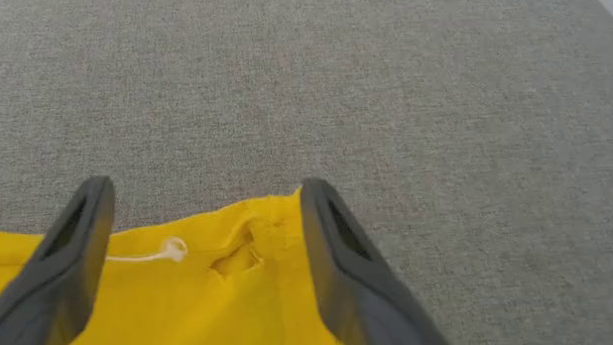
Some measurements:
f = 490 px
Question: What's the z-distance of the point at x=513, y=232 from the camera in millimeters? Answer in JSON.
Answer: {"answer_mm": 220}

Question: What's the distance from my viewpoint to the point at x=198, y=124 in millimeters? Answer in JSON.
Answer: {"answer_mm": 224}

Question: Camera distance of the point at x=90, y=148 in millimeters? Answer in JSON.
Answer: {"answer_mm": 207}

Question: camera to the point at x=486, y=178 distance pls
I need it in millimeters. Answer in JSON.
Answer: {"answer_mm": 233}

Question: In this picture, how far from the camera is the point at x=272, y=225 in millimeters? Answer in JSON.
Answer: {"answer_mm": 189}

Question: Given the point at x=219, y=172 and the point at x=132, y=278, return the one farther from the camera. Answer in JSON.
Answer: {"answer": "point at x=219, y=172"}

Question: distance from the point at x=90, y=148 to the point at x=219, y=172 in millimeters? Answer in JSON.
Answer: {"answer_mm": 60}

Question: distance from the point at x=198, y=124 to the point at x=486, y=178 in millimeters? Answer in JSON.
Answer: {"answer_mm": 129}

